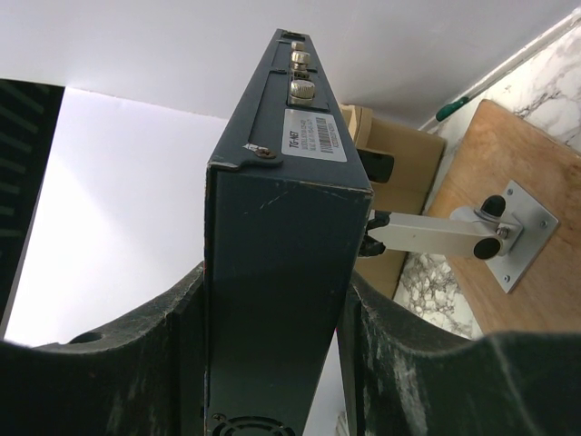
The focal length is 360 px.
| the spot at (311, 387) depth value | 13.6 cm |
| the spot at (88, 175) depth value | 95.6 cm |
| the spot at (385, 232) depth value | 35.0 cm |
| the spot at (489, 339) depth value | 3.7 cm |
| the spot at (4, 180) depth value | 246.4 cm |
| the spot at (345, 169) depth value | 10.1 cm |
